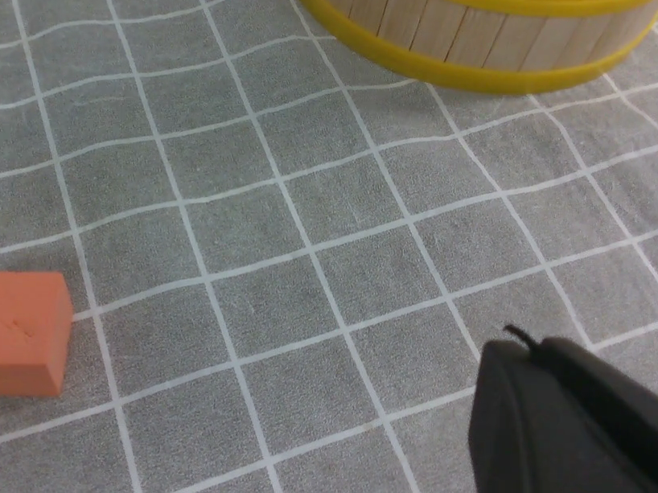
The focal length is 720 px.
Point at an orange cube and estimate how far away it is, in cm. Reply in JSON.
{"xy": [14, 309], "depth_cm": 25.8}
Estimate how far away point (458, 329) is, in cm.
30.3
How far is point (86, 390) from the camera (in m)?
0.279
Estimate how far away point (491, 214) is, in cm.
33.5
